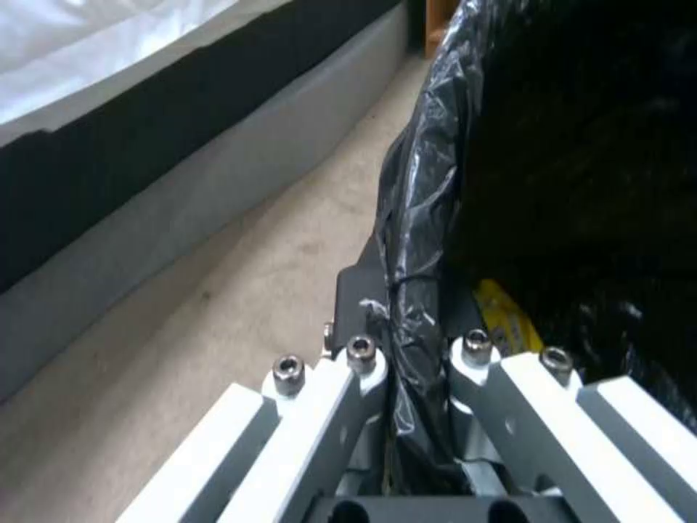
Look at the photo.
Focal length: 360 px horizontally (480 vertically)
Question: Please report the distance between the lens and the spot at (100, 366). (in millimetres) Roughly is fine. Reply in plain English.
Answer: Maybe 585 mm.

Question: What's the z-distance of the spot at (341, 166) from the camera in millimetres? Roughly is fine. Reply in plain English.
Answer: 915 mm, roughly.

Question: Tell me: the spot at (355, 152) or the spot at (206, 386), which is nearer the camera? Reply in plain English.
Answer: The spot at (206, 386) is the nearer one.

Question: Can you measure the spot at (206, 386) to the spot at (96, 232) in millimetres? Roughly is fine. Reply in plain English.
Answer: 277 mm or so.

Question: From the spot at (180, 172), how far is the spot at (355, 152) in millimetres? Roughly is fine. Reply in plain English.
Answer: The distance is about 452 mm.

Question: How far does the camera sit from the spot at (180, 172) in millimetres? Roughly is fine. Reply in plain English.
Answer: It's about 666 mm away.

